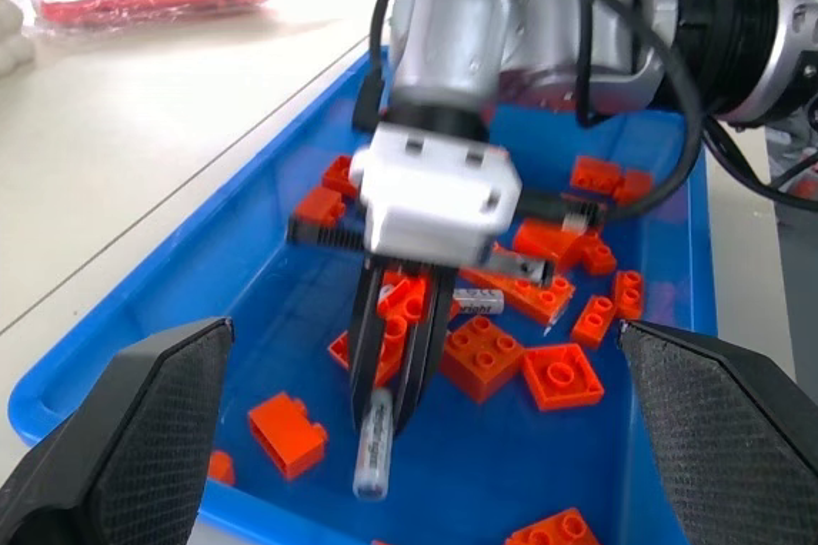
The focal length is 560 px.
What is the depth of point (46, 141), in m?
0.395
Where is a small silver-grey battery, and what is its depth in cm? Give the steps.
Location: (377, 434)
Edges: (369, 500), (380, 388)
Apparent size = √((380 - 369)² + (500 - 388)²) = 113 px
True size ≈ 4.5 cm
Distance = focal length · true size / apparent size = 560 · 4.5 / 113 = 22.3 cm
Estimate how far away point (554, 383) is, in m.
0.251
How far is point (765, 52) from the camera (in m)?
0.224
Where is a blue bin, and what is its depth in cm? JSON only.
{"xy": [478, 471], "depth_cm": 23.1}
